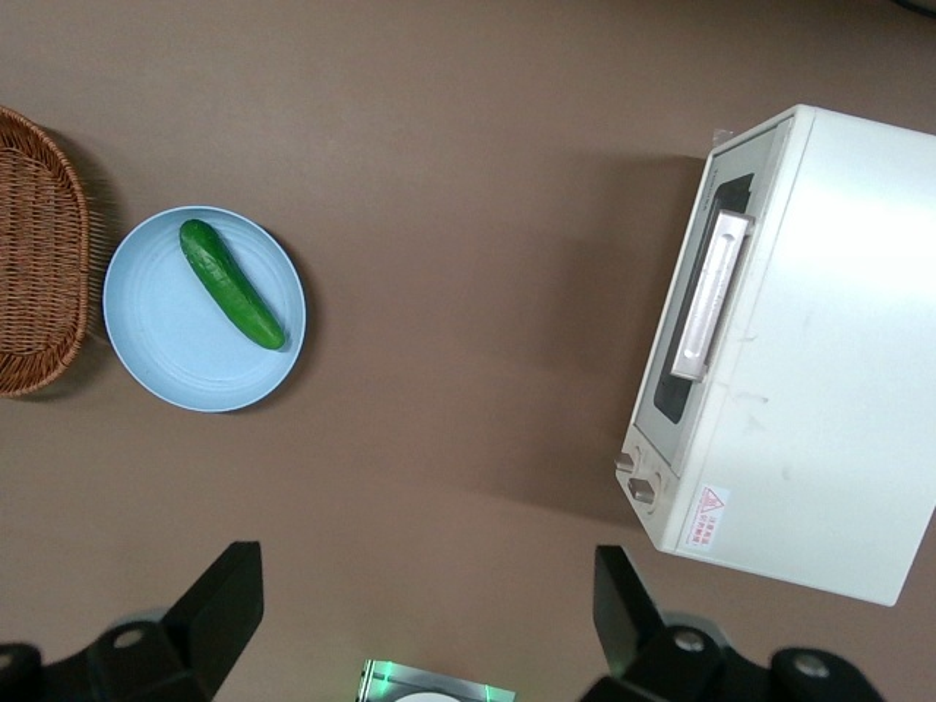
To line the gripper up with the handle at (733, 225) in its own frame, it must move 0.114 metres up.
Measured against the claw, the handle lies right.
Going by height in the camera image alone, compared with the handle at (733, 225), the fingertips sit lower.
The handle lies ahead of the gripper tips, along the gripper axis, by 0.292 metres.
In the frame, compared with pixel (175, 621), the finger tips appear higher.
